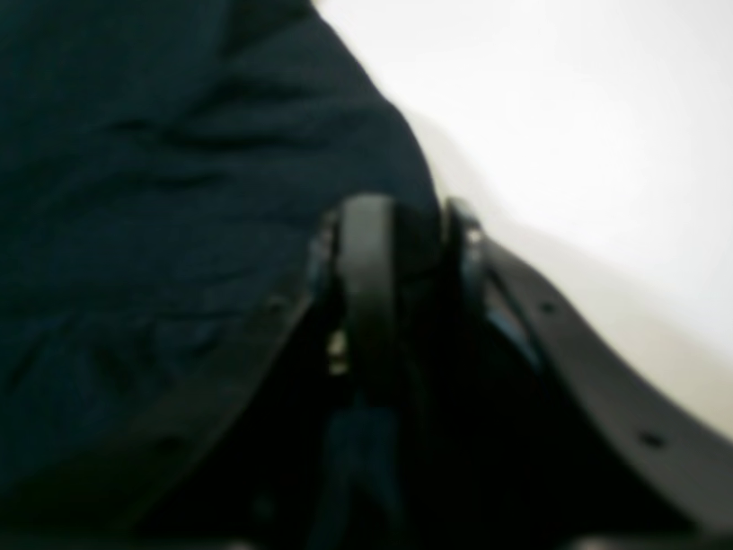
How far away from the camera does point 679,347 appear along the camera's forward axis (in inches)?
3.84

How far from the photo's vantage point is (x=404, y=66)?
0.134 metres

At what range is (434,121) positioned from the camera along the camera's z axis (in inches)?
5.02

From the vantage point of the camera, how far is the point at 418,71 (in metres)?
0.132

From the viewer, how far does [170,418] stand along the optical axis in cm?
6.5

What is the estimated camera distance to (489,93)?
0.410ft

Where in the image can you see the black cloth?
(66,172)

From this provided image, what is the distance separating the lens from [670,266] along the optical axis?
0.334 feet

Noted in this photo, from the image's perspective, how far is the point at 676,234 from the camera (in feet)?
0.339
